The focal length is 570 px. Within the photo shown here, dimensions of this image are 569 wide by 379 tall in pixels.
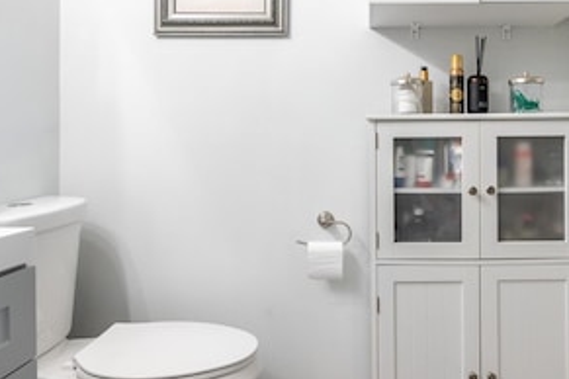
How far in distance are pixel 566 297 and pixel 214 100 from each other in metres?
1.29

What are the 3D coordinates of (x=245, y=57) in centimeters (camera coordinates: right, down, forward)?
(-13, -46, 197)

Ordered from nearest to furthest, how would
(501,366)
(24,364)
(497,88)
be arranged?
(24,364), (501,366), (497,88)

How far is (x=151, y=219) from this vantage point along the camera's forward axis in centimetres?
208

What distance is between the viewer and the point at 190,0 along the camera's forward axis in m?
1.98

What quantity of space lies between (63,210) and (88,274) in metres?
0.43

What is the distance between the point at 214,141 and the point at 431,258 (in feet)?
2.88

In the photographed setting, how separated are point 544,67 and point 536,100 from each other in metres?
0.25

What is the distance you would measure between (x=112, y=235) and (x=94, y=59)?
619mm

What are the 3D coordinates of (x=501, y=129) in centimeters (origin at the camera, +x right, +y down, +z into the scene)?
(60, -17, 149)

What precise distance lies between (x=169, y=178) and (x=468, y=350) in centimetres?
114

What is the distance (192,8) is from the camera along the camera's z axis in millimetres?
1977

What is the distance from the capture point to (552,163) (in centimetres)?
150

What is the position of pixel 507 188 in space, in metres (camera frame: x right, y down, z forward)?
(0.63, 0.00, 1.51)

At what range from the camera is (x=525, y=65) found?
5.95 ft

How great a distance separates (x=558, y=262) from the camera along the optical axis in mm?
1489

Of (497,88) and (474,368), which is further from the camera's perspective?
(497,88)

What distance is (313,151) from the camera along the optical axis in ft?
6.46

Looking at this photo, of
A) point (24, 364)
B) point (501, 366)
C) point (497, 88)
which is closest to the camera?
point (24, 364)

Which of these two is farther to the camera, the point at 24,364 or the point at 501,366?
the point at 501,366

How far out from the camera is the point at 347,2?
1.89 m

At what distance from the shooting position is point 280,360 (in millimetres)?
2043

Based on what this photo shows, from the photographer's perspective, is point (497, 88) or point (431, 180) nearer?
point (431, 180)
